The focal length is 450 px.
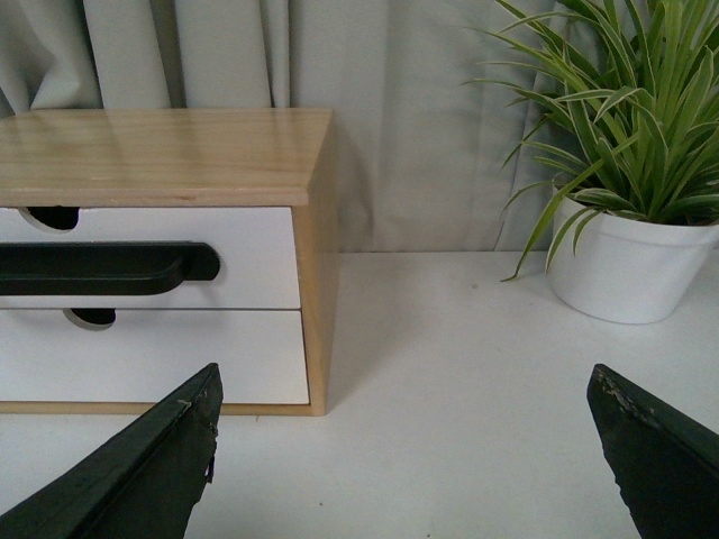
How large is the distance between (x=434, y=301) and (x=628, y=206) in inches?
8.95

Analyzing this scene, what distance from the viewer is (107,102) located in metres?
0.513

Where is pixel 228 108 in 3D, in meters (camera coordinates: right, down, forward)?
(-0.152, -0.194, 0.518)

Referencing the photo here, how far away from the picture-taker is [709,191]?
1.438 feet

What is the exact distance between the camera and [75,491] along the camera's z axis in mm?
63

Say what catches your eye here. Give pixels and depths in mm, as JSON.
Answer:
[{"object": "drawer", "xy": [253, 264], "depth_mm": 306}]

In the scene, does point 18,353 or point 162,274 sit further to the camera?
point 18,353

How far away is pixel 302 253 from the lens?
30.2 cm

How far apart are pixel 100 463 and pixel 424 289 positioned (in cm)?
51.2

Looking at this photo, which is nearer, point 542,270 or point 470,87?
point 470,87

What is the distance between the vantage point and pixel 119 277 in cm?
27.6

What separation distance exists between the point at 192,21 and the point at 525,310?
0.488 metres

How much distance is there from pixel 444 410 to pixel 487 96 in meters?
0.364

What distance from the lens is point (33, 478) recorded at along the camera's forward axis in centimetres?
34.6

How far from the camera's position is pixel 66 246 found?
301mm

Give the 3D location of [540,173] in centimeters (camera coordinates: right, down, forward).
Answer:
(22.7, -12.7, 55.9)

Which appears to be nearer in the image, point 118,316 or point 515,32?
point 118,316

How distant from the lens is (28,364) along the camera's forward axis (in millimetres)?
366
